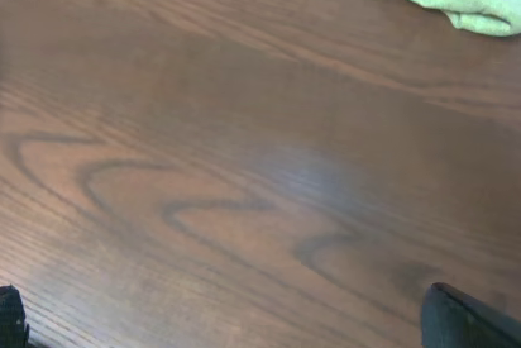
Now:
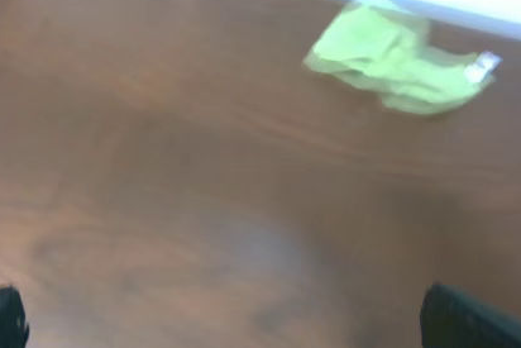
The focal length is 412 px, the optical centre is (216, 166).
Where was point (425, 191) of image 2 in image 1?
[482, 130]
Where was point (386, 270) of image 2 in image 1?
[434, 210]
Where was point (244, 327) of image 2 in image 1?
[283, 261]
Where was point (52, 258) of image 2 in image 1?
[93, 190]
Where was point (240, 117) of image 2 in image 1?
[283, 49]
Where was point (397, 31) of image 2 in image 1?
out of view
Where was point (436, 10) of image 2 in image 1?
out of view
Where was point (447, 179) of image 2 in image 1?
[508, 117]
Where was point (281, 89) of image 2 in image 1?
[327, 20]
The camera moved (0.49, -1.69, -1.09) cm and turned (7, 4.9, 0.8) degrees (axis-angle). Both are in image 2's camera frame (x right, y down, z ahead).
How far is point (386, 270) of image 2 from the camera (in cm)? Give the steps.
In image 1: (434, 210)
Lens distortion: small
With the camera's turn undone = (434, 210) rotated by (-7, -4.9, -0.8) degrees = (395, 256)
Shift in y = 256 - 270 = -14 px
Pixels from centre = 256 - 166 = 90 px
Depth = (focal length * move down - pixels from centre * move ahead) / shift = (412 * (-1.69) - 90 * (-1.09)) / (-14) = (-696.28 - (-98.1)) / (-14) = -598.18 / (-14) = 42.7 cm
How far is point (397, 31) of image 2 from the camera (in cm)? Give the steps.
In image 1: out of view, so can't triangulate
Depth by eye ~ 61.3 cm
